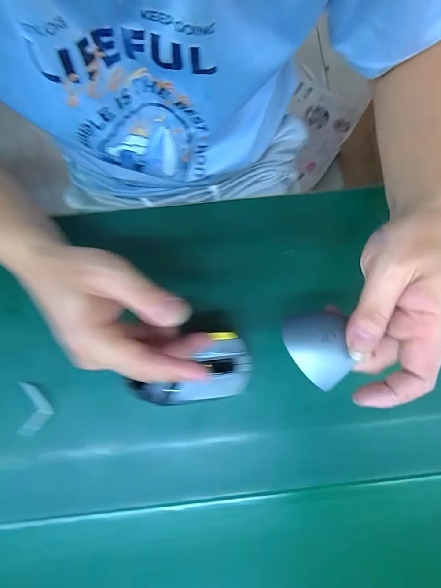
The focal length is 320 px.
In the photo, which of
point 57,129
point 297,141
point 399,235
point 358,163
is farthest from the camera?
point 358,163

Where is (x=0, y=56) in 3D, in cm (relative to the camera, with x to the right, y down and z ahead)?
(-16.7, -18.1, 24.0)

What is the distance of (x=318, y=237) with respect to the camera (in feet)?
1.256

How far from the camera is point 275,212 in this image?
15.83 inches

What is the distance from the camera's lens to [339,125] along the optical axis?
1.120m

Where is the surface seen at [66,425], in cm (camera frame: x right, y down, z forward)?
(-14.8, 12.7, 31.9)

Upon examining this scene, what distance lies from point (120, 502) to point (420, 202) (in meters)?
0.378

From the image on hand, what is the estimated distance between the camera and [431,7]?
23.6 cm

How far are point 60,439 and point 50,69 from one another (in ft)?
1.048

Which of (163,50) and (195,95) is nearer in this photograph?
(163,50)

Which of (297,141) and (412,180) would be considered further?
(297,141)

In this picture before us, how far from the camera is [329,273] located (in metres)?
0.375

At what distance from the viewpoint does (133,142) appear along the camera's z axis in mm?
318

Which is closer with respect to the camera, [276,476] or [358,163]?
[276,476]

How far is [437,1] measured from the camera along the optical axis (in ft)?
0.766

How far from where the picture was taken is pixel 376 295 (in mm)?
207

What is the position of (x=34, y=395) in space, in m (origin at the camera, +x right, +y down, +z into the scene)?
(-0.178, 0.096, 0.317)

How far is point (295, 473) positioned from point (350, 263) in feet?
0.810

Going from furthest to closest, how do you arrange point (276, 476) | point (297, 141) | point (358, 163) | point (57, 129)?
point (358, 163) > point (297, 141) > point (276, 476) > point (57, 129)

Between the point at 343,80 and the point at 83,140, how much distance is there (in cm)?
119.0

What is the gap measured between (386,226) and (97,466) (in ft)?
1.104

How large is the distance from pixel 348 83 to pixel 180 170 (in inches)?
43.47

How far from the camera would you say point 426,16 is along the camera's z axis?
0.788ft
